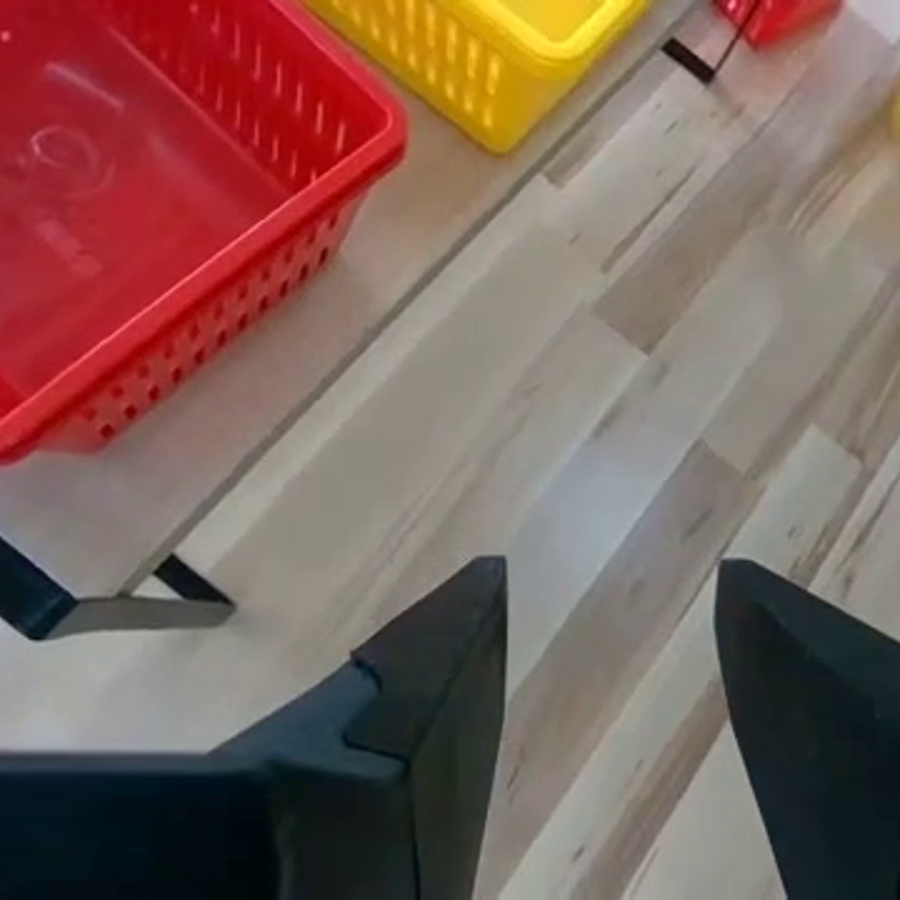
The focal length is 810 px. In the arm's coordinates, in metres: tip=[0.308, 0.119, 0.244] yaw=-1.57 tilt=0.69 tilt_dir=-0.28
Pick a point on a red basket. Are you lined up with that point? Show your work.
Red basket: at (61, 176)
Spot straight below the gripper: (449, 679)
Offset right in the image ~ -0.125 m
Offset up in the image ~ 0.126 m
Image right, in the arm's axes = (cos(yaw), sin(yaw)) = (cos(-1.57), sin(-1.57)) = (0.001, -1.000)
Image up, in the arm's axes = (-sin(yaw), cos(yaw)) = (1.000, 0.001)
Move = offset right * image right + offset up * image up = -0.125 * (0.001, -1.000) + 0.126 * (1.000, 0.001) = (0.126, 0.125) m
Goal = tip + move = (0.308, 0.119) + (0.126, 0.125) = (0.434, 0.244) m
Length of the move = sqrt(0.126**2 + 0.125**2) = 0.177 m
Lined up (within 0.02 m)? 0.177 >= 0.02, so no
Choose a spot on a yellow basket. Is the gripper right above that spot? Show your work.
Yellow basket: at (488, 58)
Spot straight below the gripper: (449, 679)
Offset right in the image ~ -0.012 m (measured parallel to the ground, though from here the point appears right of the landing spot)
Offset up in the image ~ 0.156 m
Image right, in the arm's axes = (cos(yaw), sin(yaw)) = (cos(-1.57), sin(-1.57)) = (0.001, -1.000)
Image up, in the arm's axes = (-sin(yaw), cos(yaw)) = (1.000, 0.001)
Move = offset right * image right + offset up * image up = -0.012 * (0.001, -1.000) + 0.156 * (1.000, 0.001) = (0.156, 0.012) m
Goal = tip + move = (0.308, 0.119) + (0.156, 0.012) = (0.464, 0.131) m
Length of the move = sqrt(0.156**2 + 0.012**2) = 0.156 m
Lined up (within 0.02 m)? 0.156 >= 0.02, so no
